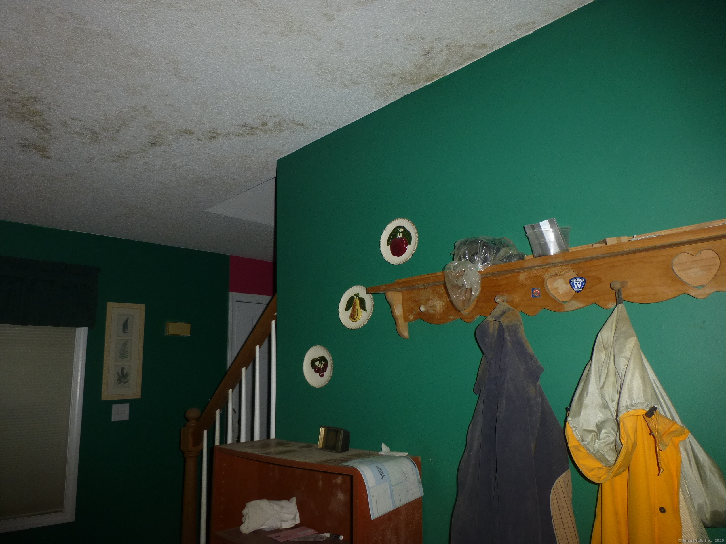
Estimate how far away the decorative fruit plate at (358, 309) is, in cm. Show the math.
Endpoints: (355, 285), (355, 328)
Physical size ≈ 16.7 cm
Size in pixels = 328 - 285 = 43 px
Focal length ≈ 500 px
Distance from the camera = focal length × physical size / size in pixels = 500 × 16.7 / 43 = 194.2 cm
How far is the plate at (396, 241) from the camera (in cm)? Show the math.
Endpoints: (399, 218), (399, 264)
Physical size ≈ 16.8 cm
Size in pixels = 264 - 218 = 46 px
Distance from the camera = focal length × physical size / size in pixels = 500 × 16.8 / 46 = 182.6 cm
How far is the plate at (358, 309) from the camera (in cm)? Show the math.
Endpoints: (355, 285), (355, 329)
Physical size ≈ 16.7 cm
Size in pixels = 329 - 285 = 44 px
Distance from the camera = focal length × physical size / size in pixels = 500 × 16.7 / 44 = 189.8 cm
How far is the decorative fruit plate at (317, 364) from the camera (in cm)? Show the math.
Endpoints: (318, 345), (318, 387)
Physical size ≈ 17.4 cm
Size in pixels = 387 - 345 = 42 px
Distance from the camera = focal length × physical size / size in pixels = 500 × 17.4 / 42 = 207.1 cm
